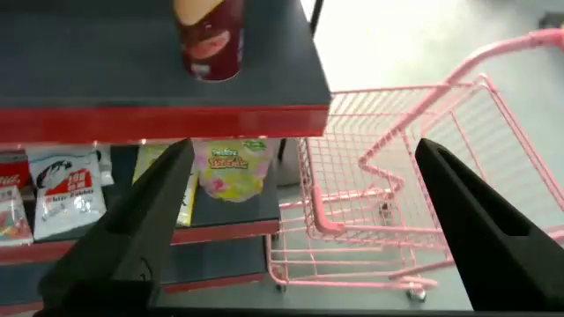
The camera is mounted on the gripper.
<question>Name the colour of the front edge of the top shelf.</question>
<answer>The front edge of the top shelf is red.</answer>
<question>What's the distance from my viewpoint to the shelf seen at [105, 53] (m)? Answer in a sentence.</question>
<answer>It's 0.312 meters away.</answer>
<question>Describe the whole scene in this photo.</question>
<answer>Dark shelves with red front edges stand on the left, with a can-like item on top and several colourful packets below. A pink wire shopping cart stands on the pale floor to the right. Black gripper fingers reach in from the lower left and right.</answer>
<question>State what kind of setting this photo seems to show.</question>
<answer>It looks like a shop or a mock store aisle with stocked shelves.</answer>
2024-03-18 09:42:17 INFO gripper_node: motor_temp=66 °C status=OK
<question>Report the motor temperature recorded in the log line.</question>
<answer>66 °C</answer>
